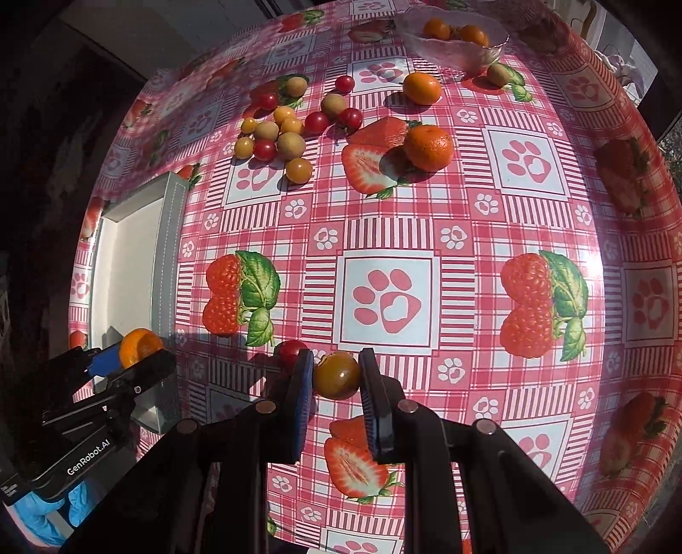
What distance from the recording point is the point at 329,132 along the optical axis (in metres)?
0.218

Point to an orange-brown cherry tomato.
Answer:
[336,375]

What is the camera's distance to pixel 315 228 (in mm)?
209

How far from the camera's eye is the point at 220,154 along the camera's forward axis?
259 mm

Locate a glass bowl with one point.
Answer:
[451, 43]

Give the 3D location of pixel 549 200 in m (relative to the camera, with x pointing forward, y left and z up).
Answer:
(0.152, -0.176, 0.074)

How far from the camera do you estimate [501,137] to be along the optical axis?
0.168 meters

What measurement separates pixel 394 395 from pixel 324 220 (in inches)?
6.23

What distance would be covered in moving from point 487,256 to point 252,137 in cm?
26.5

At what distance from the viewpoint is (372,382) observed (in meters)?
0.089

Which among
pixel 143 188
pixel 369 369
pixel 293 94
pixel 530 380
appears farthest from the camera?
pixel 143 188

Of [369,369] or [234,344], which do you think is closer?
[369,369]

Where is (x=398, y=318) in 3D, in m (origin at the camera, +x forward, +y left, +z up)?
(0.179, -0.045, -0.020)

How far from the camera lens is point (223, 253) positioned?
234 mm

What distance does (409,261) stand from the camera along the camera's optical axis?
182 mm

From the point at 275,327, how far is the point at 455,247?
0.152 meters

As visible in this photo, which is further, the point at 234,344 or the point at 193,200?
the point at 193,200

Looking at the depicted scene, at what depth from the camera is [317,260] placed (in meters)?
0.205

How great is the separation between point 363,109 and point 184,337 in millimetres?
293
